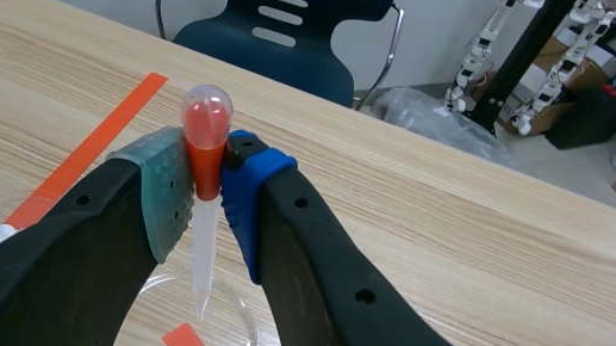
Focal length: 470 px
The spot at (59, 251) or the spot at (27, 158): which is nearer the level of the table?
the spot at (27, 158)
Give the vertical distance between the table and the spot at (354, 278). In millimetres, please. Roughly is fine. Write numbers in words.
two hundred forty-five millimetres
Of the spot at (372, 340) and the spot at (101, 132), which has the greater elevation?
the spot at (372, 340)
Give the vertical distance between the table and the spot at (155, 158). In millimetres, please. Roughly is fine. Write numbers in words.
two hundred twenty-eight millimetres
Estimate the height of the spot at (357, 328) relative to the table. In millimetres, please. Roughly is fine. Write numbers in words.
two hundred forty-eight millimetres
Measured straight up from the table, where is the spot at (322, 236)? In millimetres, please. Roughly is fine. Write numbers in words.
two hundred forty-two millimetres
